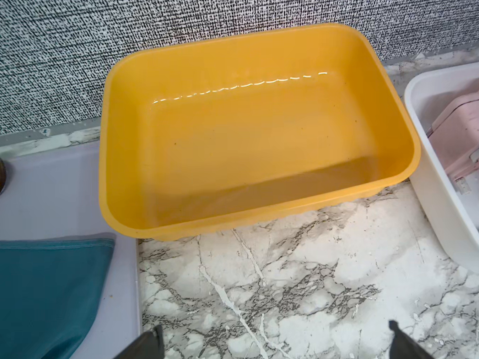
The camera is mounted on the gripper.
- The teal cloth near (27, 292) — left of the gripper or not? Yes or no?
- Yes.
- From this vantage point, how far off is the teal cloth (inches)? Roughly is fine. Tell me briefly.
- I'd say 10 in.
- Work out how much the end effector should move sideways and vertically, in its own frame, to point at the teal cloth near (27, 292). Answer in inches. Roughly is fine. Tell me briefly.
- You'd move 11 in left and 4 in down.
